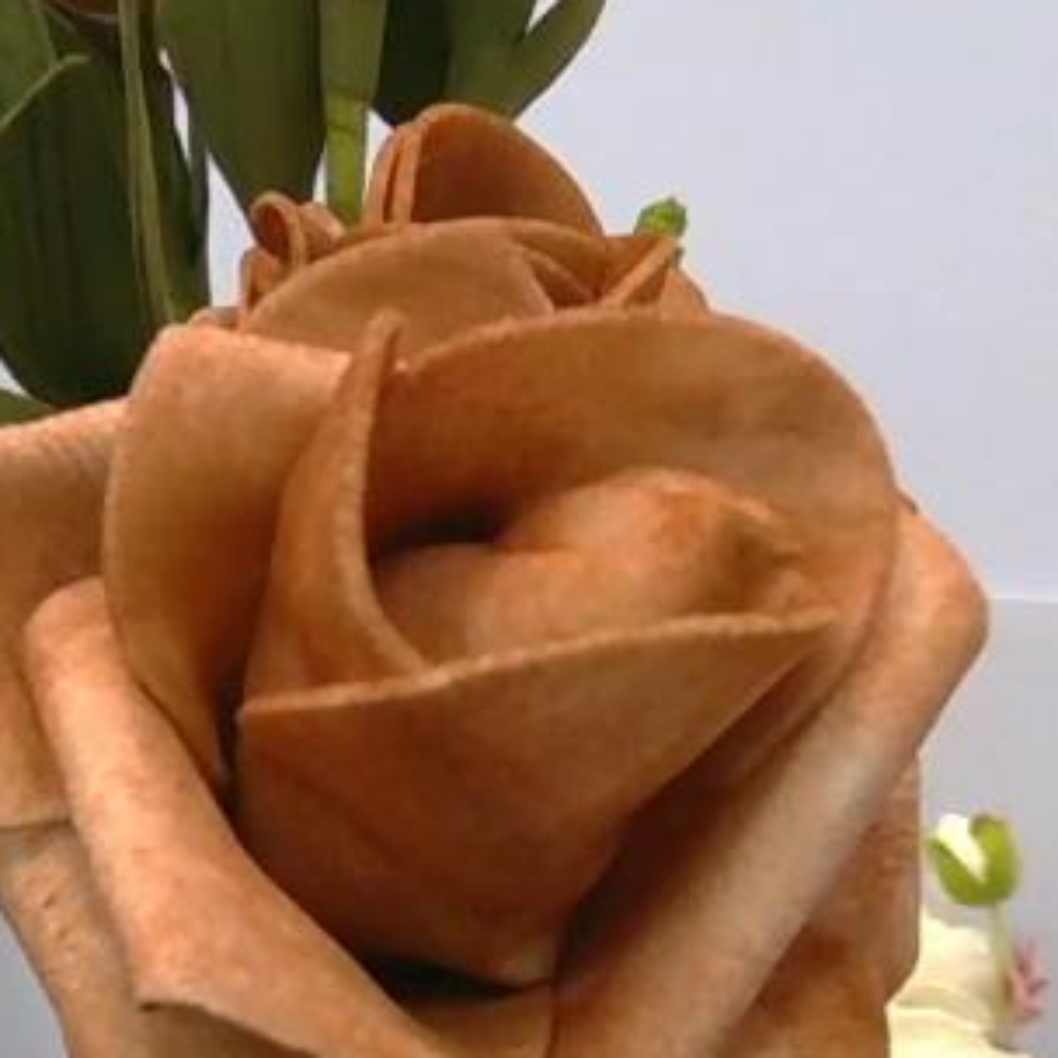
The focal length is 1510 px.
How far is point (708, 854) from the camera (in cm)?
7.2
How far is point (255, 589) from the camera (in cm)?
7.4
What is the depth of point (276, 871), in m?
0.075
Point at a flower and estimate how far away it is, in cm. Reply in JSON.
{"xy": [419, 649], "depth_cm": 7.3}
